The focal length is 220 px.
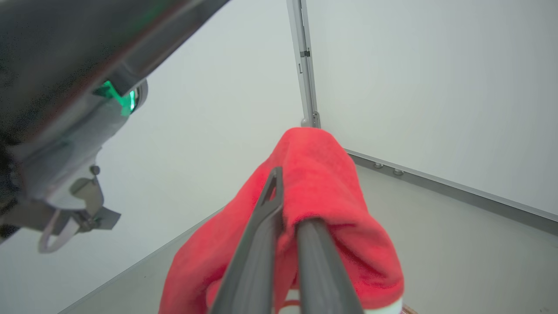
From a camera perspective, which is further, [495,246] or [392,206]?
[392,206]

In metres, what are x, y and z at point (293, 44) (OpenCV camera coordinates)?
(0.052, -0.396, 0.757)

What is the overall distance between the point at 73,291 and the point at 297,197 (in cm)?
83.0

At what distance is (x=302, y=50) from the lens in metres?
0.822

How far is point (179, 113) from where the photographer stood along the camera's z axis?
60.2cm

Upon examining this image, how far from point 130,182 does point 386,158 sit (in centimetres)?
85.4

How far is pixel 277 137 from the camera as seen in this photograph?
2.733 ft

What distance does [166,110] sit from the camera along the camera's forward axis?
57.9 centimetres

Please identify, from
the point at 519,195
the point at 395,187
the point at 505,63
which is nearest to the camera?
the point at 505,63

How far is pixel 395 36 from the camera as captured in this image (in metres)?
0.611

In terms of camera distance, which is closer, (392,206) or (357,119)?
(392,206)

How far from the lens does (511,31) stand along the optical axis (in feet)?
1.417

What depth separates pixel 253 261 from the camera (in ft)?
0.197

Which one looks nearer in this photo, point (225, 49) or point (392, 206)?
point (225, 49)

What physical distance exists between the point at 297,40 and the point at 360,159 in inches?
23.02

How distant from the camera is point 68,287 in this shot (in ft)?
1.805

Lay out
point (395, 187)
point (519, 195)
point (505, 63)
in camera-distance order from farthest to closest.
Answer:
point (395, 187), point (519, 195), point (505, 63)

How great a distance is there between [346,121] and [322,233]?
872 mm

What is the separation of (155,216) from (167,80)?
40.2cm

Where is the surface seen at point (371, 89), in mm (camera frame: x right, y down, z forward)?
(321, -230, 742)

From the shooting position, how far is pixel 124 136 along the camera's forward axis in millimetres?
538

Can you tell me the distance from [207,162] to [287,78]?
0.410 metres

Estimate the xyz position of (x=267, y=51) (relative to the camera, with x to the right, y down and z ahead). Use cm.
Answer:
(-3.8, -34.5, 70.3)
